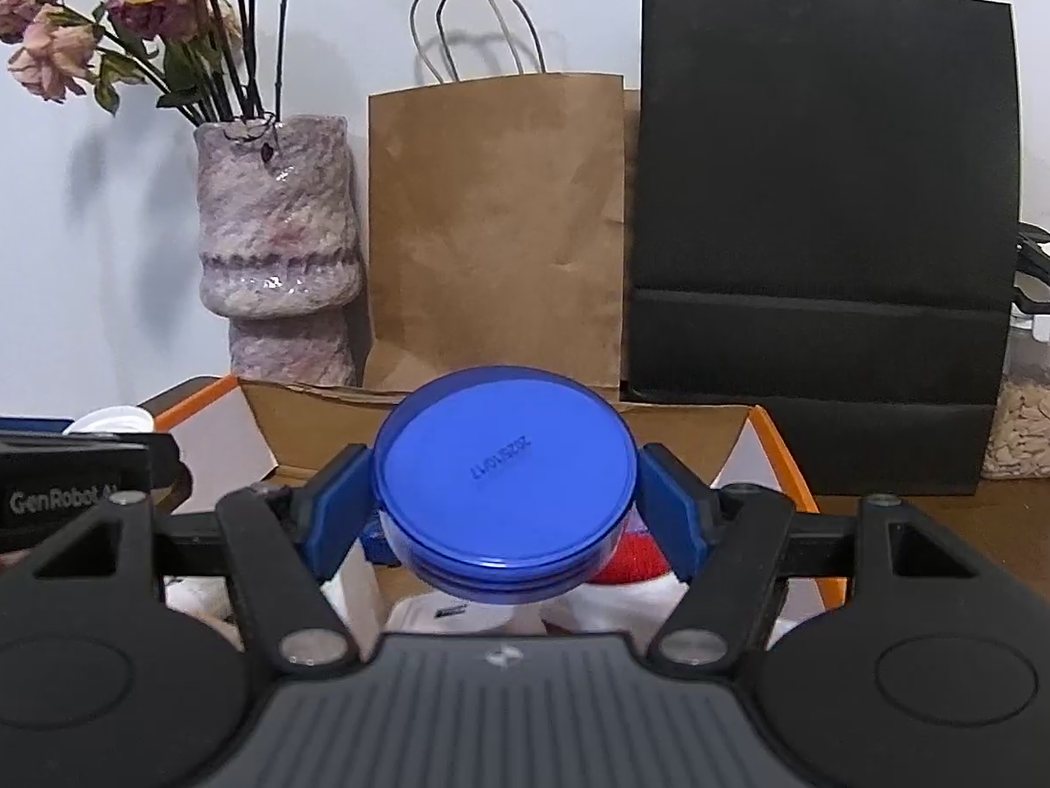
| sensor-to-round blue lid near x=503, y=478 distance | 13.8 cm |
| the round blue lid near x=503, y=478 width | 5.7 cm |
